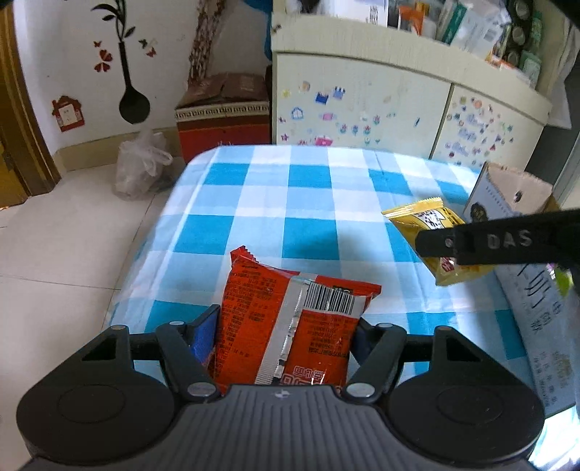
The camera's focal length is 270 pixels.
**Question:** How far away does point (503, 155) sit from the point where this was shot?
1) 36 centimeters 2) 20 centimeters 3) 6 centimeters 4) 11 centimeters
**Answer:** 1

**Question:** For this image, determine the depth of point (107, 109).
1) 298 centimeters 2) 147 centimeters 3) 73 centimeters 4) 36 centimeters
**Answer:** 3

**Question:** If I drew a straight line from point (285, 223) to point (107, 109), how long would it be?
1) 129 centimeters 2) 91 centimeters 3) 64 centimeters
**Answer:** 2

**Question:** how about point (188, 315), is it farther than 30 centimeters from the camera
1) No 2) Yes
**Answer:** 1

**Question:** the depth at point (425, 119)?
1) 34 centimeters 2) 12 centimeters 3) 56 centimeters 4) 20 centimeters
**Answer:** 1

**Question:** What's the depth of point (285, 223) in this frame?
1) 28 centimeters 2) 83 centimeters 3) 48 centimeters
**Answer:** 1

